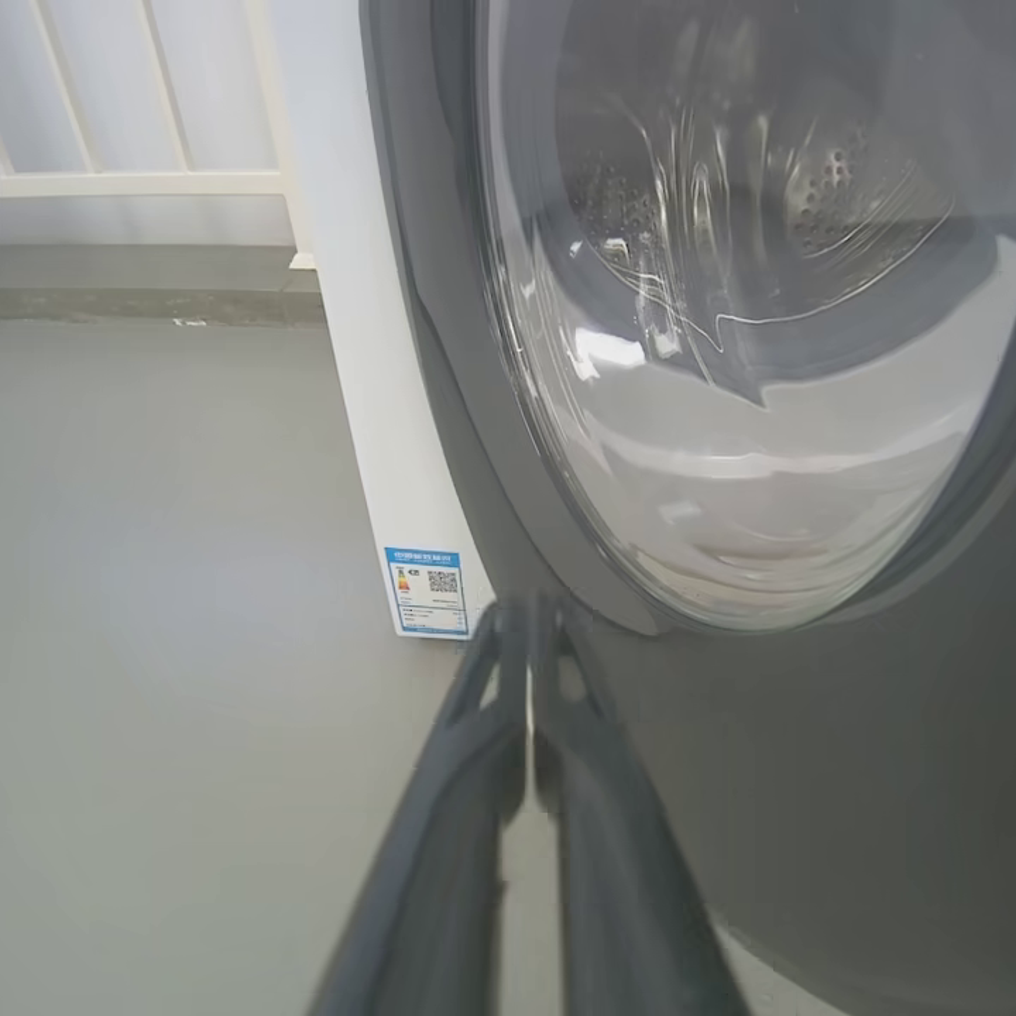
For the blue label sticker seen at (429, 591), the width is 6.9 cm.
The blue label sticker seen at (429, 591) has a depth from the camera of 61.7 cm.
